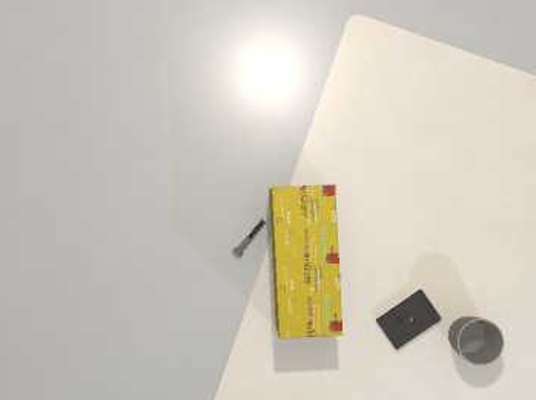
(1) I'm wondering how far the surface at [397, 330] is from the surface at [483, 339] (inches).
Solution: 4.1
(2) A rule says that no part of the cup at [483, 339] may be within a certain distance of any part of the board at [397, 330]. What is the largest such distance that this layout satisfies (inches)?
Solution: 0.6
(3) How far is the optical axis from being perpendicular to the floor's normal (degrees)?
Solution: 88
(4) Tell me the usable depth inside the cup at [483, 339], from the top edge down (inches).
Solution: 2.3
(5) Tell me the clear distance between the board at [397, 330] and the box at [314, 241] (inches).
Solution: 2.0
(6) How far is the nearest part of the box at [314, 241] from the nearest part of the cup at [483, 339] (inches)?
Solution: 5.2
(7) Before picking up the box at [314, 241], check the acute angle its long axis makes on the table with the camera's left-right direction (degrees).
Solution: 87
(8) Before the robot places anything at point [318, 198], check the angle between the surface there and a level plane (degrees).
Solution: 0
